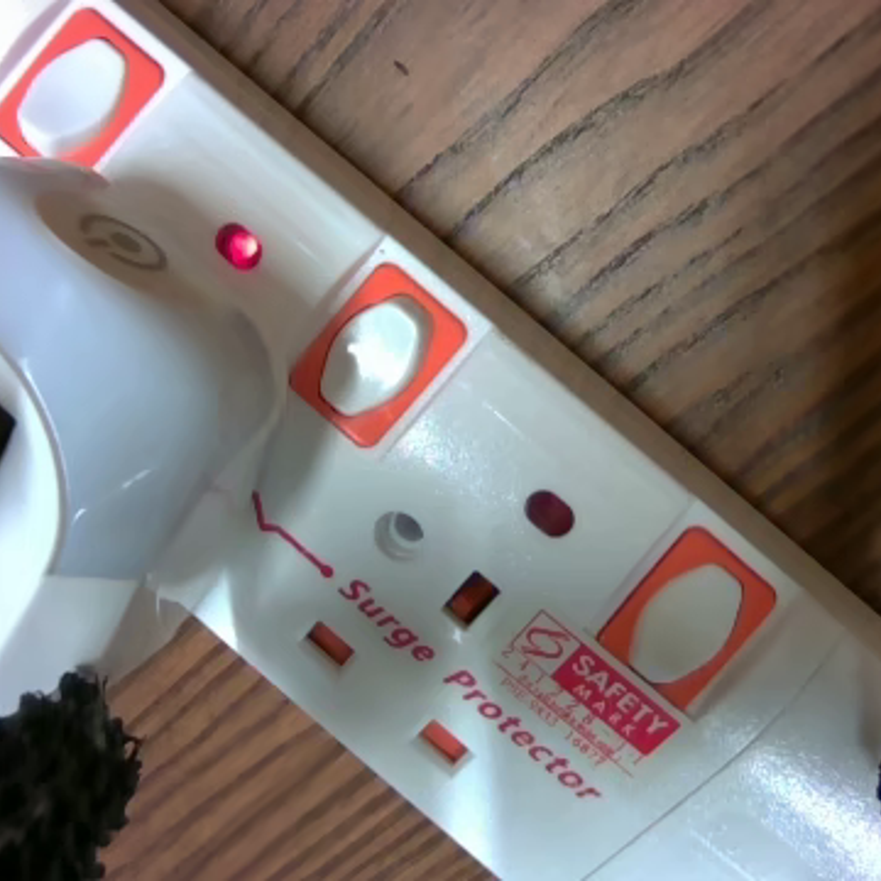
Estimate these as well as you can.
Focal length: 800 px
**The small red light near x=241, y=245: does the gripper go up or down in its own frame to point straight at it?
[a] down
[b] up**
[b] up

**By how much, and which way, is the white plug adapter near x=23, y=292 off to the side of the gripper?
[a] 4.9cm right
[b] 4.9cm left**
[b] 4.9cm left

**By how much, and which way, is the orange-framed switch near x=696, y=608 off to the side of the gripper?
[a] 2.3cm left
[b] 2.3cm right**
[b] 2.3cm right

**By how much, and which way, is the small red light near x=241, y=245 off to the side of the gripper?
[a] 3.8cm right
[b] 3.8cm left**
[b] 3.8cm left

